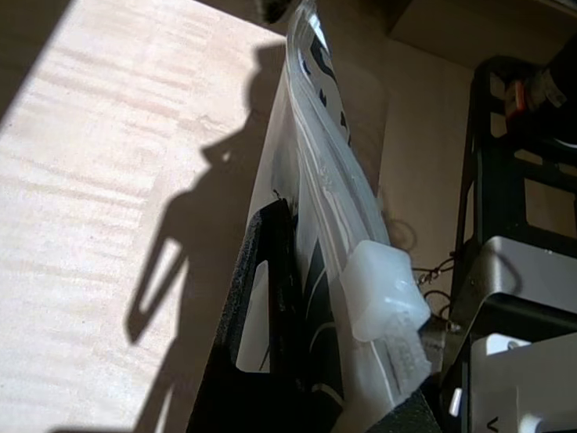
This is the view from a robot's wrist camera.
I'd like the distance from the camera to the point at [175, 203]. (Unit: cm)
I'd say 24.9 cm.
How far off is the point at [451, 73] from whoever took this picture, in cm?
Maybe 161.8 cm.
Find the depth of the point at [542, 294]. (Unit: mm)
About 425 mm from the camera.
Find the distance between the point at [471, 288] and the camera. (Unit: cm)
The camera is 43.6 cm from the point at [471, 288].
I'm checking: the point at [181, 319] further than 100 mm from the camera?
Yes.
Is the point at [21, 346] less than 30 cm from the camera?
Yes.
